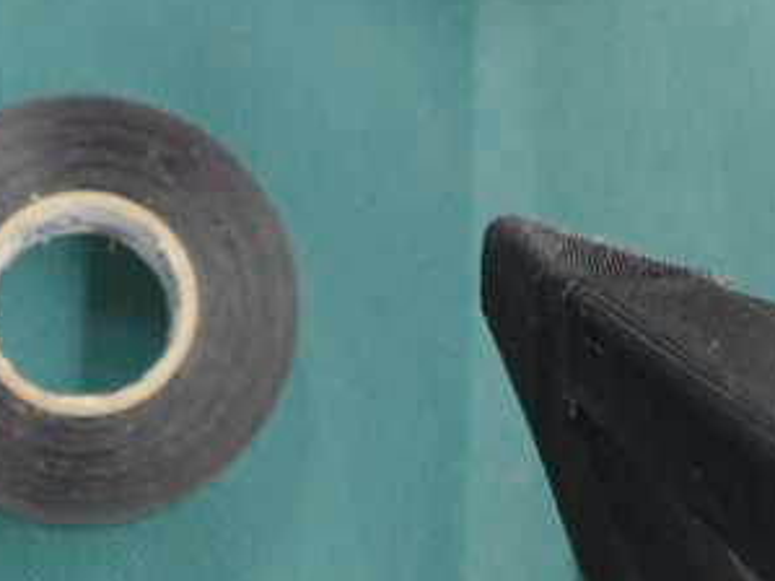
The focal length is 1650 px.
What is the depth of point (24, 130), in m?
0.267
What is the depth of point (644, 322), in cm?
12.5
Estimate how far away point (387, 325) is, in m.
0.284
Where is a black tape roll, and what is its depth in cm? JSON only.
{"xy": [40, 172], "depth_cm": 26.6}
